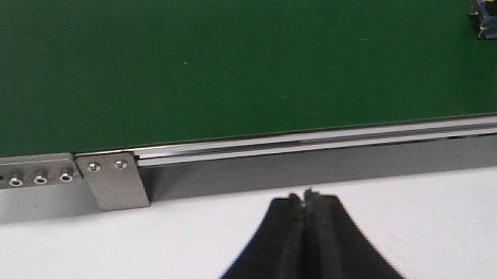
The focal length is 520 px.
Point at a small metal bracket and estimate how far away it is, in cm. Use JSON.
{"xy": [111, 174], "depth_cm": 33.3}
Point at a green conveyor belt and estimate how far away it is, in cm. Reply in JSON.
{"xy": [78, 72], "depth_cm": 35.6}
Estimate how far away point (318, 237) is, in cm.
9.6
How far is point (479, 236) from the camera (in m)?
0.376
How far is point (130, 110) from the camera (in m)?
0.338
